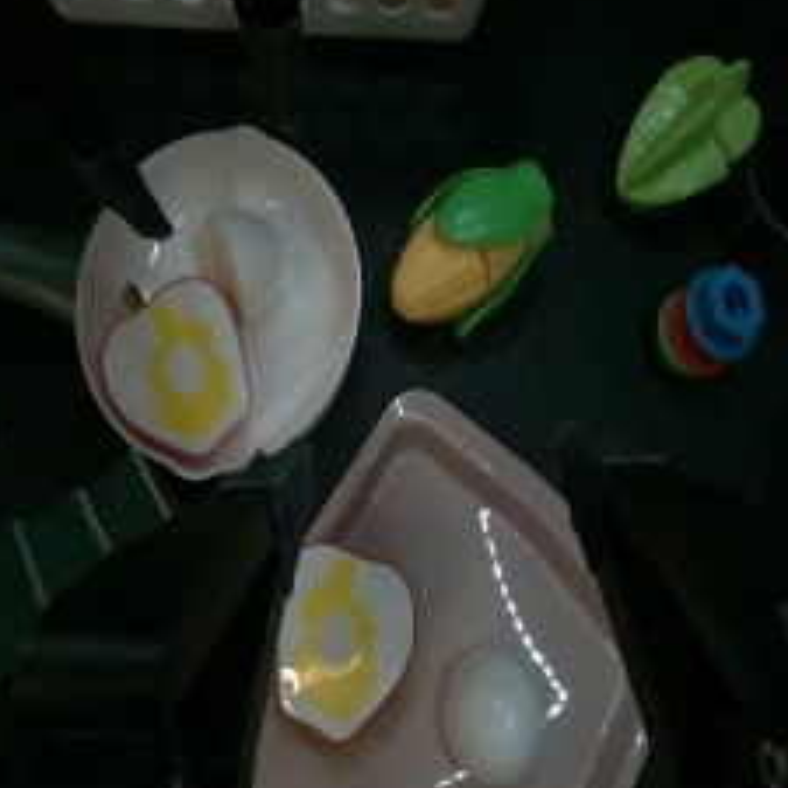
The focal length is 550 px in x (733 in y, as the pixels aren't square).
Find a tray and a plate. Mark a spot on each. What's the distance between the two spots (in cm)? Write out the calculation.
Tray: pixel (485, 530), depth ~ 24.5 cm
Plate: pixel (239, 201), depth ~ 26.3 cm
Offset in the image plane ~ 16.2 cm
Depth offset = 26.3 - 24.5 = 1.8 cm
Straight-line distance = sqrt(offset in the image plane**2 + depth offset**2) = sqrt(16.2**2 + 1.8**2) = 16.3 cm
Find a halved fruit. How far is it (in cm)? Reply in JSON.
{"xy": [337, 635], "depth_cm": 21.0}
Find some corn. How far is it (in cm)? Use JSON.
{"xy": [478, 243], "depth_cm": 24.3}
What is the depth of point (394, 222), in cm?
28.5
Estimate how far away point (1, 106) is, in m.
0.284
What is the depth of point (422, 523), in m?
0.244
